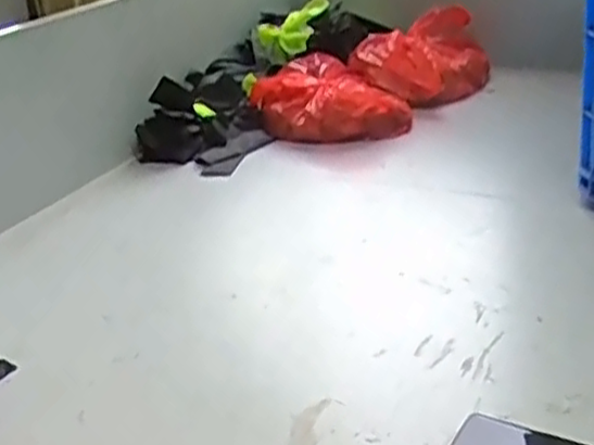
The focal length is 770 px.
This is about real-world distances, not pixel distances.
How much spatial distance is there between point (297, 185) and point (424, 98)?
301 mm

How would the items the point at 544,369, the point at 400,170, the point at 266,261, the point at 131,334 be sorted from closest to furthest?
the point at 544,369
the point at 131,334
the point at 266,261
the point at 400,170

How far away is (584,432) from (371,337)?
0.688 ft

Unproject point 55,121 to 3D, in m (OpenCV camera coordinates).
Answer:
(-0.388, -0.163, 1.248)

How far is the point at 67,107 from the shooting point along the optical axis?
1.237 metres

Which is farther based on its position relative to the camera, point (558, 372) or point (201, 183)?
point (201, 183)

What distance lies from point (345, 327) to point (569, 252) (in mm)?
278

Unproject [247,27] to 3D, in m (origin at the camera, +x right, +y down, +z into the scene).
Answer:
(-0.090, -0.351, 1.391)

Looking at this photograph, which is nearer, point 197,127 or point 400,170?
point 400,170

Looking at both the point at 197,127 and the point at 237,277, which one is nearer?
the point at 237,277

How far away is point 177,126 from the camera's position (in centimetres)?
116.5

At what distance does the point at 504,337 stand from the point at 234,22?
87.8 cm

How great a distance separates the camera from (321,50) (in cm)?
130.7

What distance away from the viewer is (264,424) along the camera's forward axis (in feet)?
2.006

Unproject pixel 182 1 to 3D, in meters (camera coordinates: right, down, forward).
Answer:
(-0.190, -0.368, 1.288)

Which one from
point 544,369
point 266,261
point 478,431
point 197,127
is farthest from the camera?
point 197,127

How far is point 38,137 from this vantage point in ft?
4.144

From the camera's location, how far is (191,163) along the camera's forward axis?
1.149 m

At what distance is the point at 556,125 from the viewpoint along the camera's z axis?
1.069 metres

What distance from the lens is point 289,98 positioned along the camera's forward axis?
1199mm

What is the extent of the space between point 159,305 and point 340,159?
401mm

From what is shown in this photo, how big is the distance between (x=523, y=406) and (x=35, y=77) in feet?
3.094

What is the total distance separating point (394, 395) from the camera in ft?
2.097
